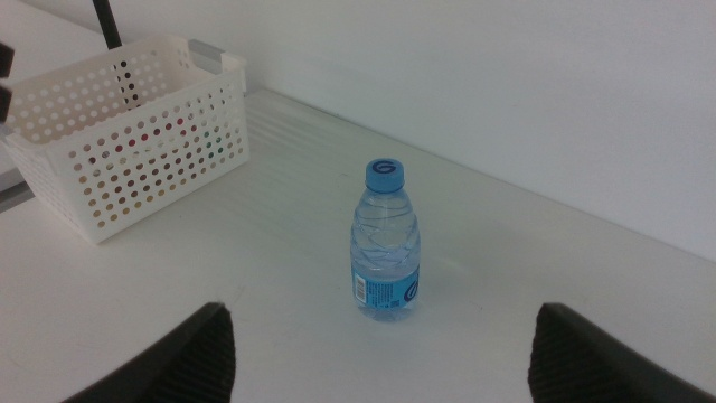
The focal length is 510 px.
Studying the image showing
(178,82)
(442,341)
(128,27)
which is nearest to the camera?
(442,341)

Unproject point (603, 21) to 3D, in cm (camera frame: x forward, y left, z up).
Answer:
(49.6, -23.9, 17.4)

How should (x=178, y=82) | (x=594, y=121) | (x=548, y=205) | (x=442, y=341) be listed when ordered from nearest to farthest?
(x=442, y=341) → (x=594, y=121) → (x=548, y=205) → (x=178, y=82)

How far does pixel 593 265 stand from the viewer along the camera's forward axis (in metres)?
0.55

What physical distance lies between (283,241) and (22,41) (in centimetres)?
82.1

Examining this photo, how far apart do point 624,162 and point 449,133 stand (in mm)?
220

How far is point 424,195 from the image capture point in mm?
654

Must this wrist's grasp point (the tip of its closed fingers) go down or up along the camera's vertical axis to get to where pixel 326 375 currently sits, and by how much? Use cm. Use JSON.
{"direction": "down", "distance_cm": 12.4}

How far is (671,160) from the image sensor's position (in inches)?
20.64

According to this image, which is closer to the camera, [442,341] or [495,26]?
[442,341]

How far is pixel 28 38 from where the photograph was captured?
1.03m

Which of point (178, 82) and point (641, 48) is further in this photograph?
point (178, 82)

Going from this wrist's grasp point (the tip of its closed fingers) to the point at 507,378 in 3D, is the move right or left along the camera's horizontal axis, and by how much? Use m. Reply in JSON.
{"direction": "right", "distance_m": 0.123}

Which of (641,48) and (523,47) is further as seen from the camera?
(523,47)

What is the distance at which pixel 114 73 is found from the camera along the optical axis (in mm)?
676

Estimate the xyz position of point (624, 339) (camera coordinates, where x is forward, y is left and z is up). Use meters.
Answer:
(0.470, -0.246, -0.128)

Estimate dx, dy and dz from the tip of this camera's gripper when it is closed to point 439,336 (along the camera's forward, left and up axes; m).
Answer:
(0.362, -0.070, -0.097)

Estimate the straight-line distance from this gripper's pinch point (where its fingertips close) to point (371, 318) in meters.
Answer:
0.39

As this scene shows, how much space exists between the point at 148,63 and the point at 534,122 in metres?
0.52

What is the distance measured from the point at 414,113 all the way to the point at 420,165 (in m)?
0.07

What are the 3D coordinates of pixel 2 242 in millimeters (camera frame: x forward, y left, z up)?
(602, 422, -49)

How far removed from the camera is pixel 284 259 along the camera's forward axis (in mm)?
567

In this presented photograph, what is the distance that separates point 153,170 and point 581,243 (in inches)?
19.60

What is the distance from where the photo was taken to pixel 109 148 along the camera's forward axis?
20.93 inches

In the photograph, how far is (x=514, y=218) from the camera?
61.1 cm

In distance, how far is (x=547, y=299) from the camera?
51.1 centimetres

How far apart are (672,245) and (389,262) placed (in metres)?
0.34
